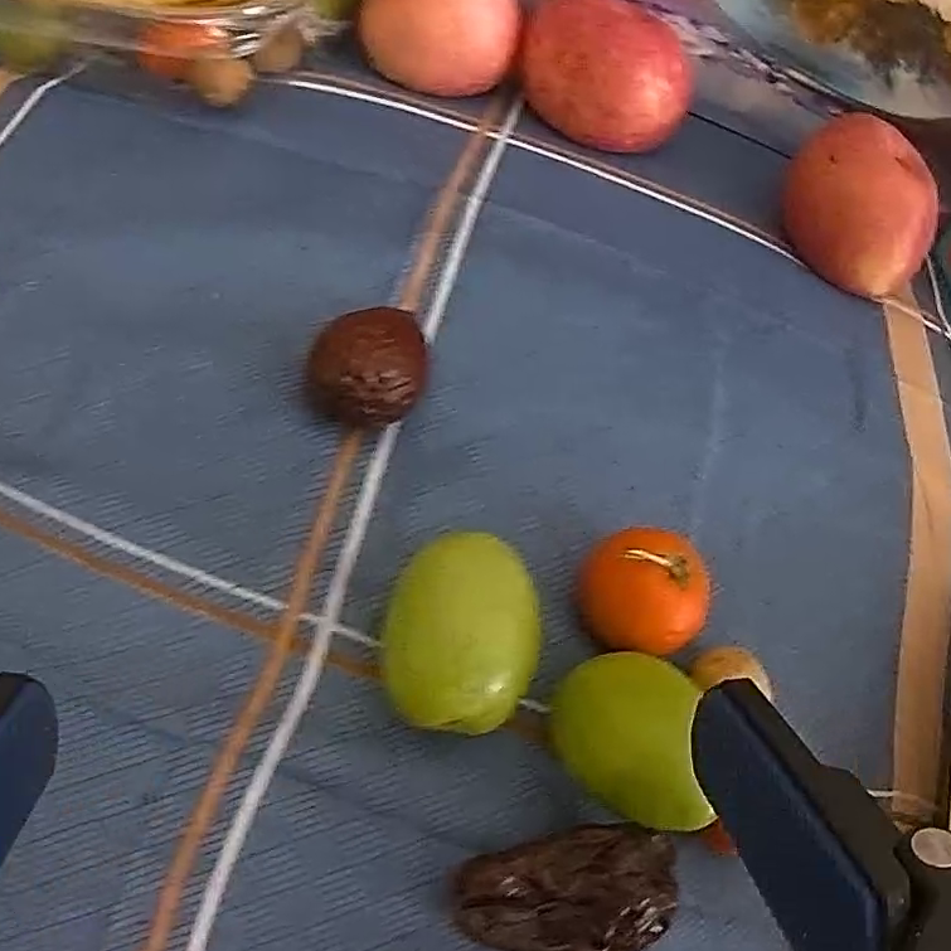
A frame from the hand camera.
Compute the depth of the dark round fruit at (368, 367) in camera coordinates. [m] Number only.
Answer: 0.210
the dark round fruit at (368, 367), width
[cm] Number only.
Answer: 3.5
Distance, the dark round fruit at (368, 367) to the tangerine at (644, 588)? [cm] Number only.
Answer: 9.4
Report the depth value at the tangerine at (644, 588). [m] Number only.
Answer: 0.185
